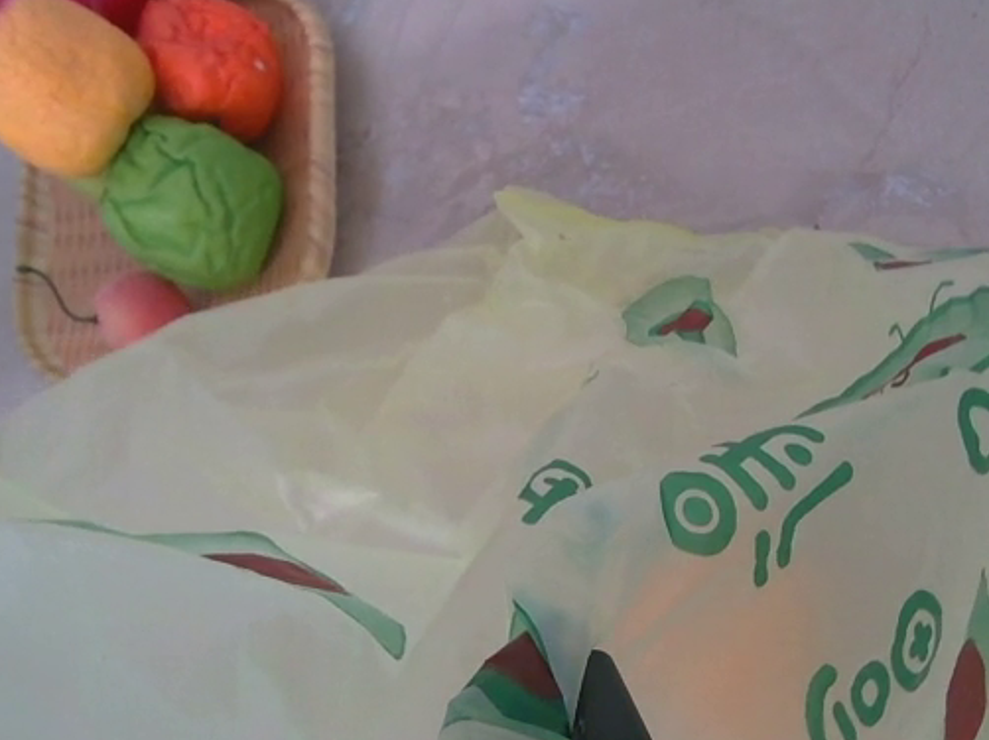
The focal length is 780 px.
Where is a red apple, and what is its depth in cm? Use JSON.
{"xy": [119, 2], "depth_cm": 33.3}
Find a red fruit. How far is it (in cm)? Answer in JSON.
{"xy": [140, 302], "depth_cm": 34.2}
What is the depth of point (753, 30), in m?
0.312
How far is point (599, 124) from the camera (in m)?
0.330
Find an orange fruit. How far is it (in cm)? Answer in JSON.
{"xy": [209, 50], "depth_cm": 32.7}
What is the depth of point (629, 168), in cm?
32.3
